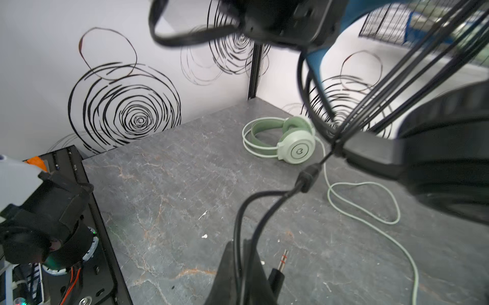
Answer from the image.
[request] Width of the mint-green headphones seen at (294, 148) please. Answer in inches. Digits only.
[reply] 7.9
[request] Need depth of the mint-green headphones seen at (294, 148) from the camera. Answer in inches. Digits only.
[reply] 18.5
